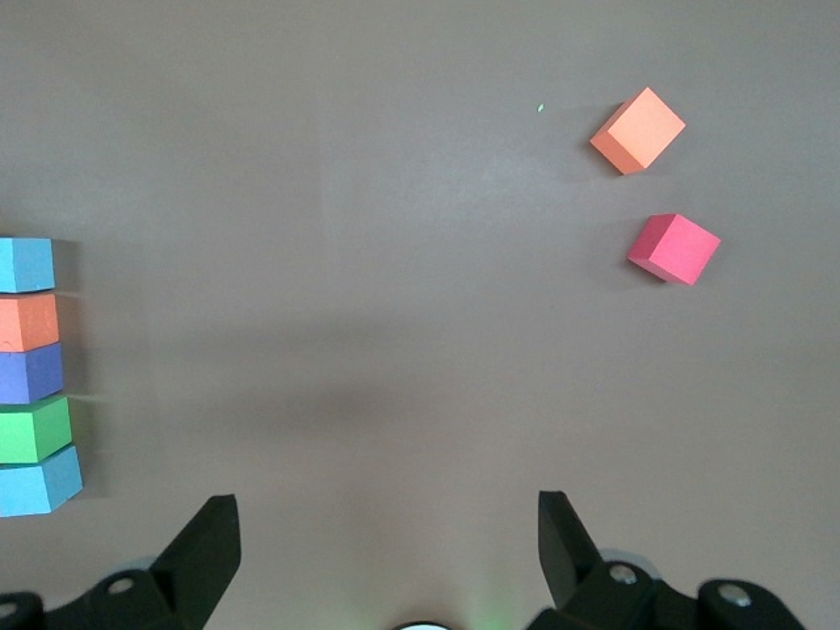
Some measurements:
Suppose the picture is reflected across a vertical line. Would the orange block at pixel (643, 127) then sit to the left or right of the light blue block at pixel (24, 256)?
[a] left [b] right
[a] left
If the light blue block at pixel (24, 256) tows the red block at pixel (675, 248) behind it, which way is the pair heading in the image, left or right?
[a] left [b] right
[a] left
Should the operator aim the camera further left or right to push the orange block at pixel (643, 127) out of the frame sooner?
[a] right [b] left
[b] left
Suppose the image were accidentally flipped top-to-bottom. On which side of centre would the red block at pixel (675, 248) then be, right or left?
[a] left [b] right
[b] right
